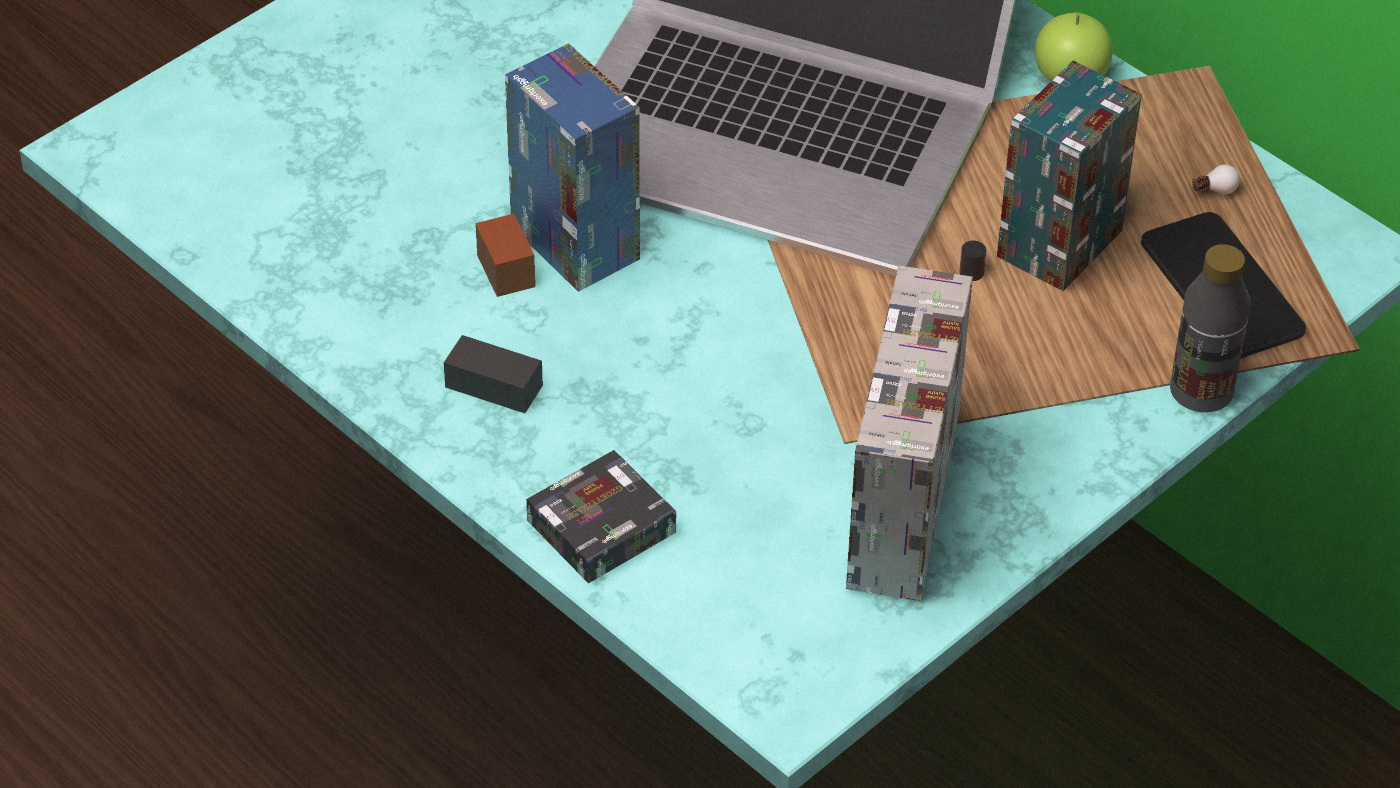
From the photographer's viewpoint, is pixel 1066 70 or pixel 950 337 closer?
pixel 950 337

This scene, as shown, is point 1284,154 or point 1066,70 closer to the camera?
point 1066,70

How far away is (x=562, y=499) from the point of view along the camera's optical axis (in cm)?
256.7

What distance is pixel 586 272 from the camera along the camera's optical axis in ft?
9.005

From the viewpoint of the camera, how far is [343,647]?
3609 millimetres

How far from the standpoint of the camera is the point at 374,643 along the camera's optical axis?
3613 millimetres

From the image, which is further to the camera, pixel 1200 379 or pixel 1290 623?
pixel 1290 623

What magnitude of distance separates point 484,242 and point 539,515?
28.5cm

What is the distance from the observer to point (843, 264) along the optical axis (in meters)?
2.777

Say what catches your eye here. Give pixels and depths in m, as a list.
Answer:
- box (574,166): 2.653 m

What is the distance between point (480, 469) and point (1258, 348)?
63.1 centimetres

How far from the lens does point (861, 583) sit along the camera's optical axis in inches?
99.72

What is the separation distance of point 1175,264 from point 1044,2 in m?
0.677

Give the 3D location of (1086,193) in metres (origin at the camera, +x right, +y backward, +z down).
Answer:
(0.308, -2.696, -0.160)

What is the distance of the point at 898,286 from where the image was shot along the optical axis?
2539 millimetres

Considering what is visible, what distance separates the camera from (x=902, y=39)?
2.905 meters

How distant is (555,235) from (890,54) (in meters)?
0.368

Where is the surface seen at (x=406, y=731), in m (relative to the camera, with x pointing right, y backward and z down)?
(-0.307, -3.534, 0.353)
